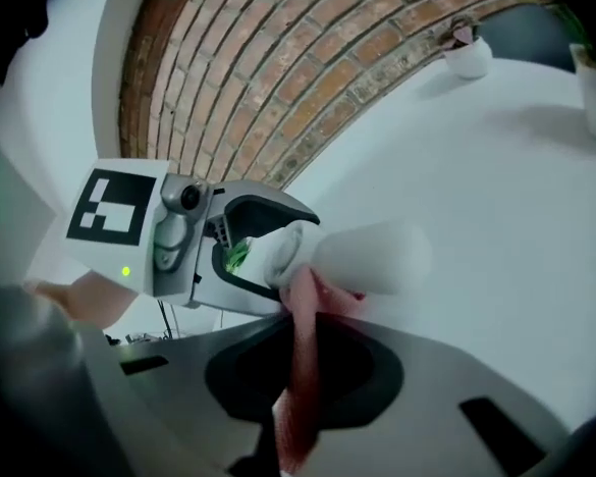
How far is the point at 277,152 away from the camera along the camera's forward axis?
39.0cm

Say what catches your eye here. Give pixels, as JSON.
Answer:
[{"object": "pink cloth", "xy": [300, 371]}, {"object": "handle", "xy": [374, 257]}]

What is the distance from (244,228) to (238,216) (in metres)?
0.02

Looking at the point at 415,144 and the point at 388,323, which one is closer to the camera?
the point at 388,323

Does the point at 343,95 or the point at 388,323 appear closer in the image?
the point at 388,323

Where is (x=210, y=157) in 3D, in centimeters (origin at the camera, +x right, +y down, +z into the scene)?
(-28.2, -25.5, 42.3)

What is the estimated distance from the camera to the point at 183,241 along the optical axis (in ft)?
0.32

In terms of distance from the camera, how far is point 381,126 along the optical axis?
187 millimetres

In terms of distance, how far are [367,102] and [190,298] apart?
1.450ft

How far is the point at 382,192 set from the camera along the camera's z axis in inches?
5.12

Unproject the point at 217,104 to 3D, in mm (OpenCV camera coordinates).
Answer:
(-213, -342, 296)

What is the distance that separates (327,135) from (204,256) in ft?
1.24

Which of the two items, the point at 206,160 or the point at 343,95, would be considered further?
the point at 206,160

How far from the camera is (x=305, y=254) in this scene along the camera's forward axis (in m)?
0.12

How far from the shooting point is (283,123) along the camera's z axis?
1.072 ft

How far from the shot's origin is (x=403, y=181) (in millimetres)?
113

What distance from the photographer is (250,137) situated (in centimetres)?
36.4

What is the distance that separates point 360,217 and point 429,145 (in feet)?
0.32
